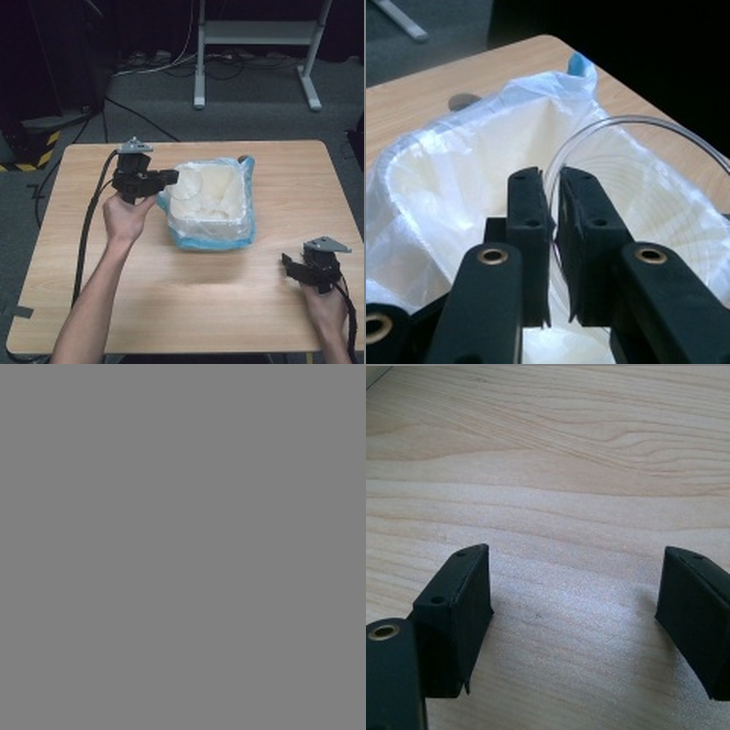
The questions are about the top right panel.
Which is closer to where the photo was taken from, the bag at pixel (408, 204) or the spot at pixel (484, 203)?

The bag at pixel (408, 204), by the look of it.

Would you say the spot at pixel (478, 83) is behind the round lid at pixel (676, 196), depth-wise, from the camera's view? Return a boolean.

true

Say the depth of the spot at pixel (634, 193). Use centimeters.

Maybe 25.6 cm.

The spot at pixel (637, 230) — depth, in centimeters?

About 26.0 cm from the camera.

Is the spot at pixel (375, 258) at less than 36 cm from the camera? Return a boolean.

true

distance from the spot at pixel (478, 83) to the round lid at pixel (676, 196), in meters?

It's about 0.332 m.

